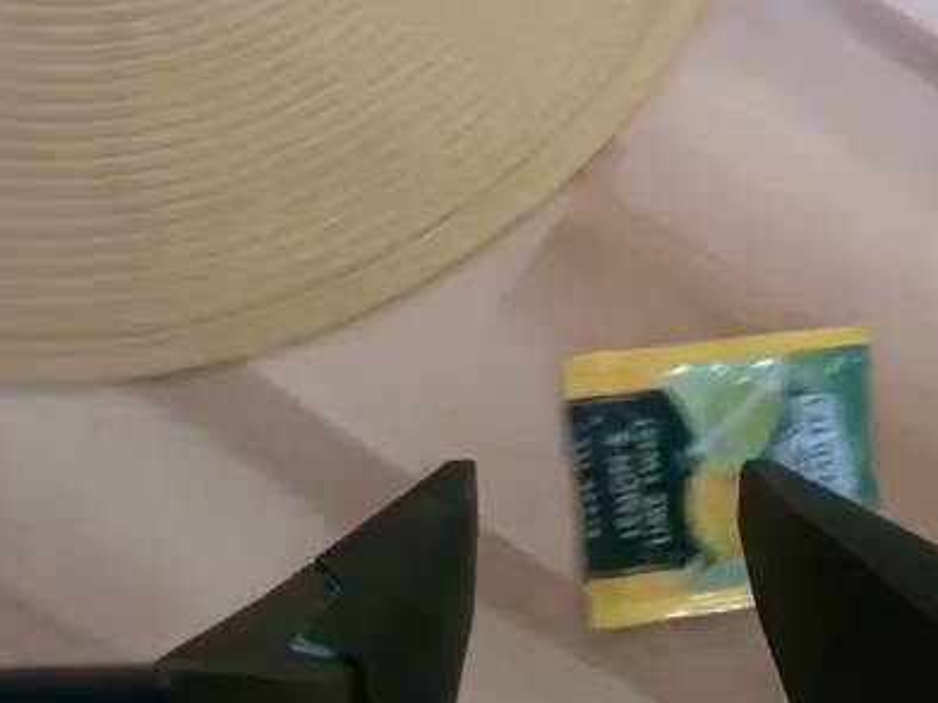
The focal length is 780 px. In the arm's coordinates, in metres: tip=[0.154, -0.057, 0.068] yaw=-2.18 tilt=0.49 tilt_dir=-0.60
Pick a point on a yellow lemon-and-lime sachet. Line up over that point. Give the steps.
Yellow lemon-and-lime sachet: at (684, 409)
Spot straight below the gripper: (594, 490)
Error right in the picture ≈ 0.022 m
Error up in the picture ≈ 0.020 m
Picture right, in the arm's axes = (cos(yaw), sin(yaw)) = (cos(-2.18), sin(-2.18)) = (-0.572, -0.820)
Picture up, in the arm's axes = (-sin(yaw), cos(yaw)) = (0.820, -0.572)
Move = error right * picture right + error up * picture up = 0.022 * (-0.572, -0.820) + 0.020 * (0.820, -0.572) = (0.004, -0.029) m
Goal = tip + move = (0.154, -0.057) + (0.004, -0.029) = (0.158, -0.086) m
Distance to move = sqrt(0.004^2 + (-0.029)^2) = 0.029 m
Lined up before the move (within 0.02 m)? 0.029 >= 0.02, so no
